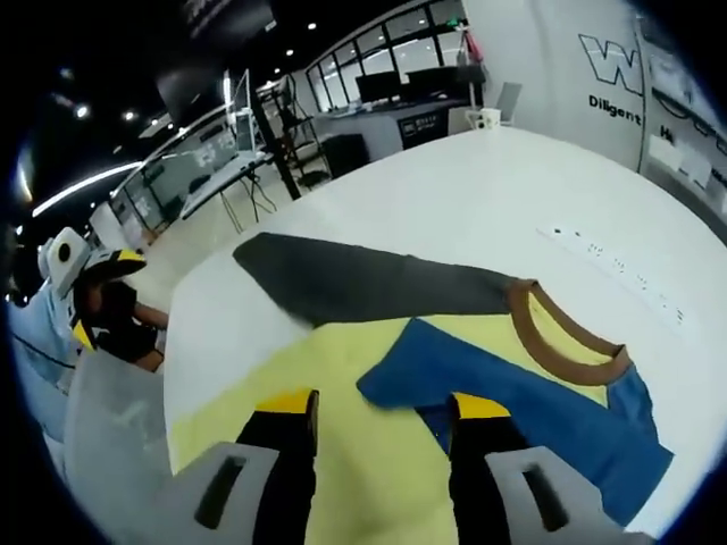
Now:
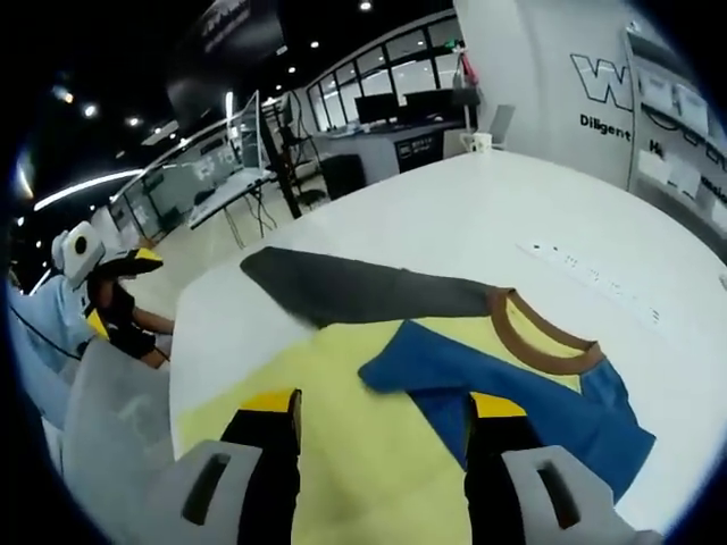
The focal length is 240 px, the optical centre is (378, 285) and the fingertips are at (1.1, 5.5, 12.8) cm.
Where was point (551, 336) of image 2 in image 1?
[578, 339]
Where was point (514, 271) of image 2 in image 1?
[531, 258]
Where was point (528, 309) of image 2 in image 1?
[553, 306]
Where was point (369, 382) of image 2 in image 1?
[371, 393]
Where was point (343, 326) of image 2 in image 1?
[341, 325]
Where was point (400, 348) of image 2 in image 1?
[406, 351]
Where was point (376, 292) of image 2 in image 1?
[379, 284]
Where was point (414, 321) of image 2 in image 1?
[422, 320]
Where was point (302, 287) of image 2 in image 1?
[298, 279]
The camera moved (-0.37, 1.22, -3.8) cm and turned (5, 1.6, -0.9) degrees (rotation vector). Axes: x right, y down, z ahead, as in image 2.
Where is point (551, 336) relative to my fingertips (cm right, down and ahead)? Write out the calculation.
Match in image 1: (578, 339)
Lens distortion: too large to triangulate
Estimated depth ≈ 19.2 cm
Right of the camera ≈ 17.4 cm
Down from the camera ≈ 5.2 cm
From the fingertips = (right, down, depth) - fingertips = (17.4, 5.2, 19.2) - (1.1, 5.5, 12.8) = (16.3, -0.3, 6.4) cm
Is that point where the fingertips would close? no
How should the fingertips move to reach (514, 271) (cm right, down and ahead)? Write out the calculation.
Match in image 1: (531, 258)
Lens distortion: too large to triangulate
Estimated depth ≈ 27.6 cm
Right of the camera ≈ 17.6 cm
Down from the camera ≈ -1.7 cm
From the fingertips = (right, down, depth) - fingertips = (17.6, -1.7, 27.6) - (1.1, 5.5, 12.8) = (16.5, -7.2, 14.8) cm
Is that point where the fingertips would close? no
